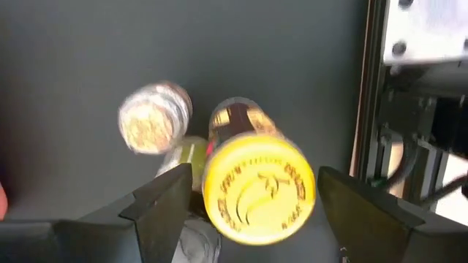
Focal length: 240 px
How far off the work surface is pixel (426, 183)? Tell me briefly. It's 18 millimetres up.
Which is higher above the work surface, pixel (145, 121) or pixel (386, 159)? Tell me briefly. It's pixel (145, 121).
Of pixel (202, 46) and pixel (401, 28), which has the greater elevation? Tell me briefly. Pixel (401, 28) is higher.
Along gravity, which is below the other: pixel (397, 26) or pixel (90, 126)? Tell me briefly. Pixel (90, 126) is lower.
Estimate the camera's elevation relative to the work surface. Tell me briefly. It's 194 millimetres up.
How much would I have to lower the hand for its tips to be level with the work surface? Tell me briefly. I'd estimate 96 millimetres.
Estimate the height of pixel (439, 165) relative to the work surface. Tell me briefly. Its height is 17 millimetres.
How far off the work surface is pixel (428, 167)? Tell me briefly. It's 17 millimetres up.
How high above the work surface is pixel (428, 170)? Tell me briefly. Its height is 18 millimetres.
